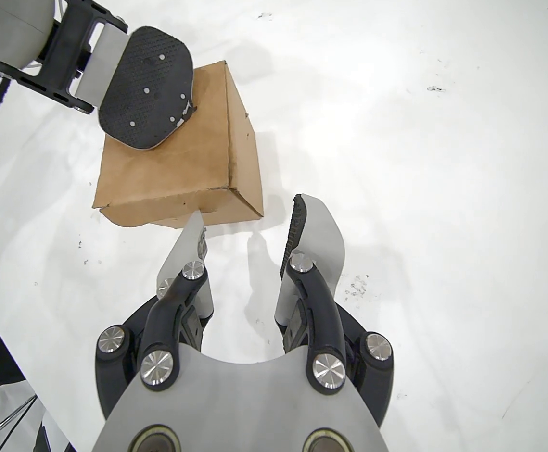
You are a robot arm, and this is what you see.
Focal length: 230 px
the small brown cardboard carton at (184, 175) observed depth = 112 millimetres
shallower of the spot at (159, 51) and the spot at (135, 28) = the spot at (159, 51)
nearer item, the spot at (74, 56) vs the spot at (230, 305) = the spot at (74, 56)
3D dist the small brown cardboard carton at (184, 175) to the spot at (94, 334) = 201 millimetres
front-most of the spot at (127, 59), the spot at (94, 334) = the spot at (127, 59)
